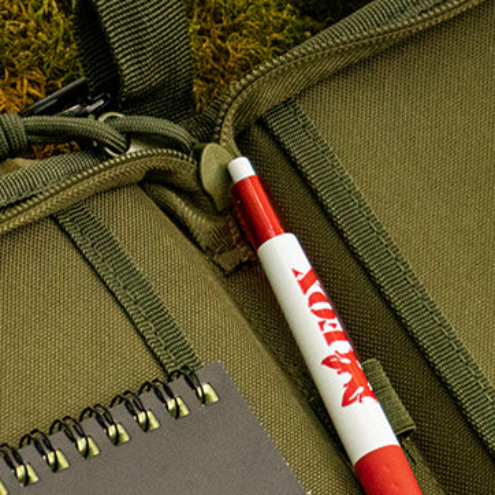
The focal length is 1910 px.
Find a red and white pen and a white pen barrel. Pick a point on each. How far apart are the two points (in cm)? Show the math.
Red and white pen: pixel (356, 416), depth ~ 45.8 cm
White pen barrel: pixel (326, 346), depth ~ 46.3 cm
Gap across the image ~ 1.9 cm
Depth gap = 46.3 - 45.8 = 0.5 cm
Distance = sqrt(gap across the image**2 + depth gap**2) = sqrt(1.9**2 + 0.5**2) = 2.0 cm
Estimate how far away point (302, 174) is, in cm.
47.6
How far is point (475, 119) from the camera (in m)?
0.482
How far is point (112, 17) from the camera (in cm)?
47.2
